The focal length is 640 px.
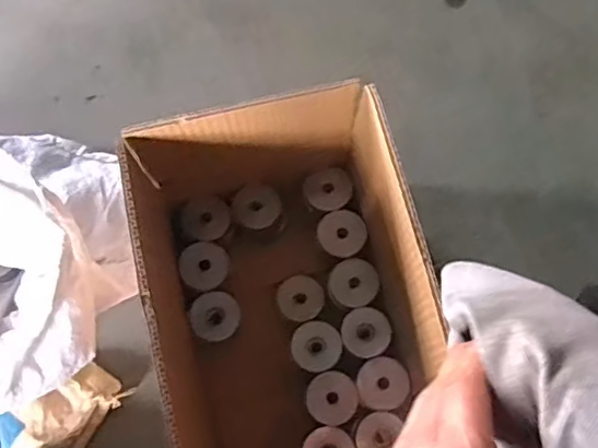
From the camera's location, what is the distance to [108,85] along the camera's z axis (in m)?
0.762

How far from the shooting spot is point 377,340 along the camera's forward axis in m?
0.616

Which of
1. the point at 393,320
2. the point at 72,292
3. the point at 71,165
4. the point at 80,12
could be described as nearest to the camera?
the point at 72,292

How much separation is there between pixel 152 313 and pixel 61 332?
115 millimetres

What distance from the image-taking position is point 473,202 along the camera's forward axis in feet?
2.329

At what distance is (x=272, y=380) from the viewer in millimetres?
618

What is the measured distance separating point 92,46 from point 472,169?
474 millimetres

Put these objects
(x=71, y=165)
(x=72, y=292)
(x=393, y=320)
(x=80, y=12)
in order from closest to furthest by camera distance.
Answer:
(x=72, y=292) → (x=393, y=320) → (x=71, y=165) → (x=80, y=12)

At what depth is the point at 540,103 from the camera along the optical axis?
755mm

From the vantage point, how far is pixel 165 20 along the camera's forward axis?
761 mm

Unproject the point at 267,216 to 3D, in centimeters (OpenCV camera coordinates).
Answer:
(-3.1, -0.7, 63.6)

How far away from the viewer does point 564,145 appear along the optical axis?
0.734 m

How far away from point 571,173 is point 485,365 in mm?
512

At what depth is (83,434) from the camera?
0.640 metres

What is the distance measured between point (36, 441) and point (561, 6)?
771mm

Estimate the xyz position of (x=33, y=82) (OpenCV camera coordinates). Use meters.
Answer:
(-0.312, -0.166, 0.757)

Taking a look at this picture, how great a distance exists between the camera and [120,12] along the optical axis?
0.785m

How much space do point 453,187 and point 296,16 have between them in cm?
27.7

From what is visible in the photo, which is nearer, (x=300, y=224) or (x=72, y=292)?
(x=72, y=292)

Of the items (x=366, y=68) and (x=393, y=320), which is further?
(x=366, y=68)

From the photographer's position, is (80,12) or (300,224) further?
(80,12)

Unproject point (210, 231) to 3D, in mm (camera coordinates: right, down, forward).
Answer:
(-86, 7, 622)

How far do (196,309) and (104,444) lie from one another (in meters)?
0.165
